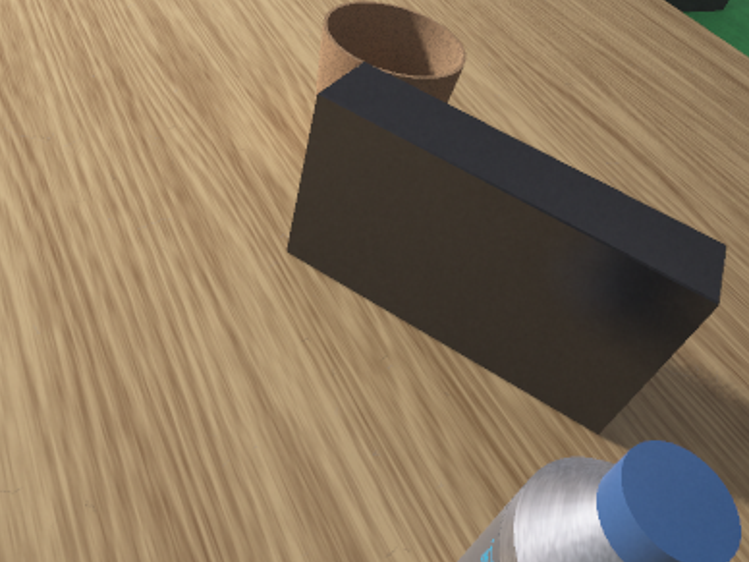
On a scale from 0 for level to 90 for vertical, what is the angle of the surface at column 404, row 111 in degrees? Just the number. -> 0
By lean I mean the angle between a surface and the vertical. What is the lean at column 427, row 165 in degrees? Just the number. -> 1
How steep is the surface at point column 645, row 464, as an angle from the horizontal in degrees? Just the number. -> 0
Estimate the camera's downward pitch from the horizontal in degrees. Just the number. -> 47
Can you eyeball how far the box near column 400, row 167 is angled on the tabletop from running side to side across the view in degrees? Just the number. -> 29
